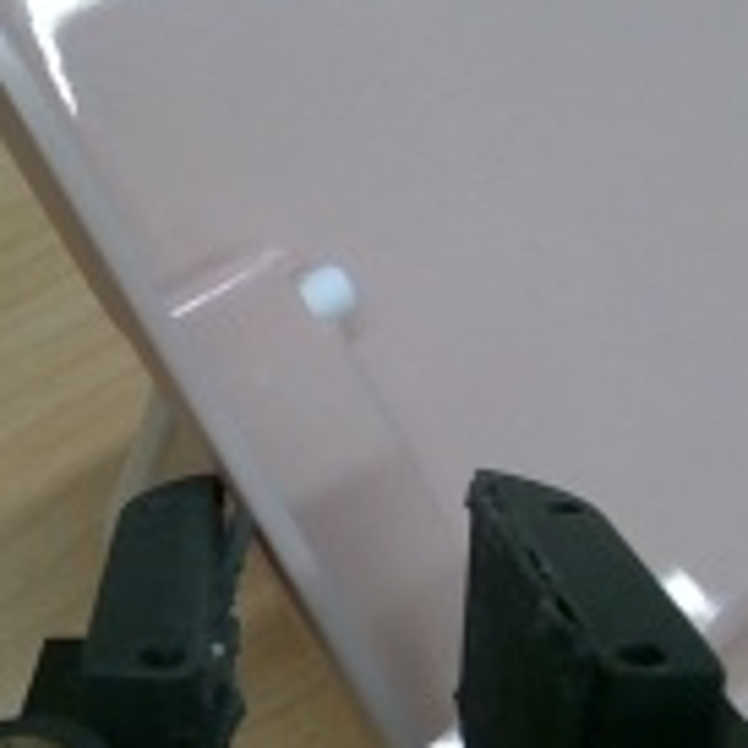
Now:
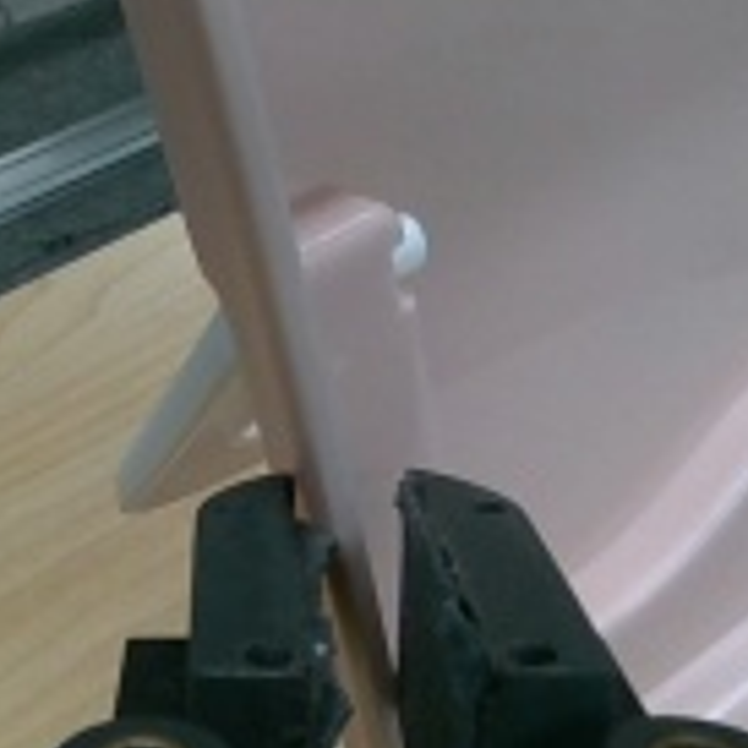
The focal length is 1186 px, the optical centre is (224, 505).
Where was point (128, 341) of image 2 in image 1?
hidden
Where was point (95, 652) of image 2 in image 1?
[91, 535]
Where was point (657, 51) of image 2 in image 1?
out of view
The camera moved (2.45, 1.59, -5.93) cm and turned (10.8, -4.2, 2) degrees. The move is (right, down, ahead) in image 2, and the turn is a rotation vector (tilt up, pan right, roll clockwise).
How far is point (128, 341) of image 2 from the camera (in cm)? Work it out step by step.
Same point in image 1: hidden, so can't triangulate
Estimated depth ≈ 36.3 cm
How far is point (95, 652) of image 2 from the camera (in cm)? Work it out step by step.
Same point in image 1: (91, 535)
Lens distortion: small
Without the rotation = (91, 535) rotated by (-10.8, 4.2, -2) degrees = (182, 765)
Disparity in y = 765 − 652 = 113 px
Pixels from centre = 765 − 505 = 260 px
Depth = (focal length × move down − pixels from centre × move ahead) / disparity = (1186 × 1.59 − 260 × (-5.93)) / 113 = (1885.74 − (-1541.8)) / 113 = 3427.54 / 113 = 30.3 cm
